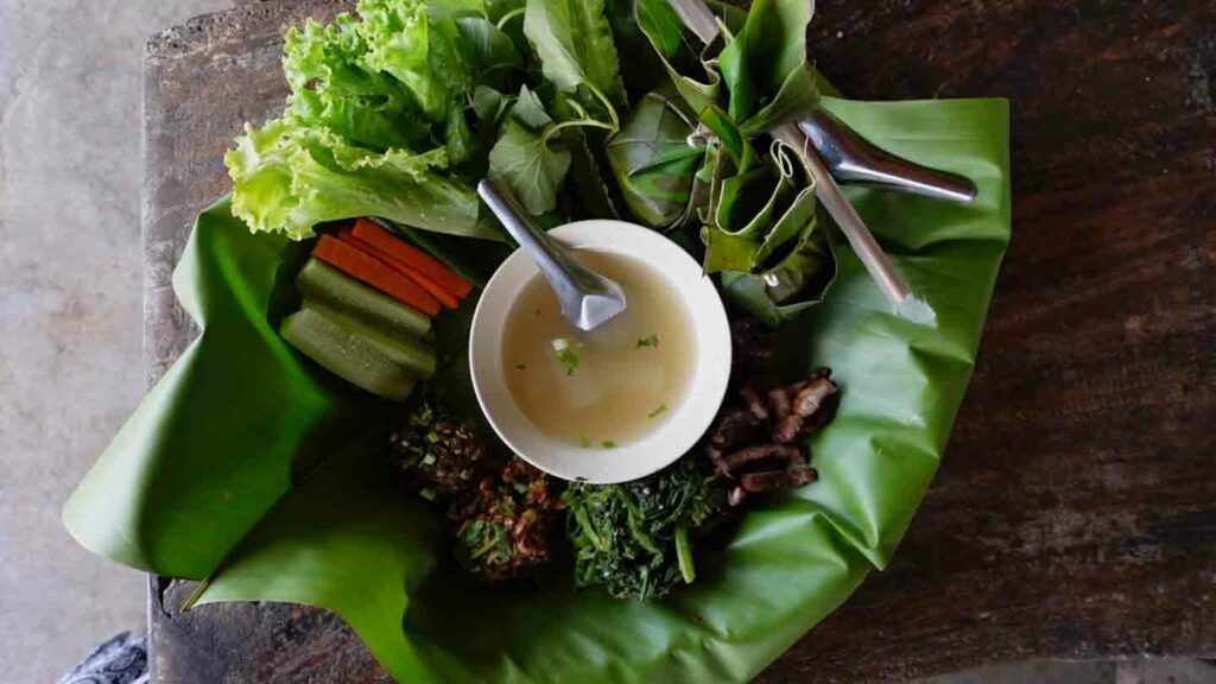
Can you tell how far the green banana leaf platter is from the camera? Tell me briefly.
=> The distance between the lens and the green banana leaf platter is 66cm.
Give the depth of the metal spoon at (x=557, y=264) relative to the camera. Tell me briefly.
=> The metal spoon at (x=557, y=264) has a depth from the camera of 64cm.
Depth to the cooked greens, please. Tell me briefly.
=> The range from the camera to the cooked greens is 66cm.
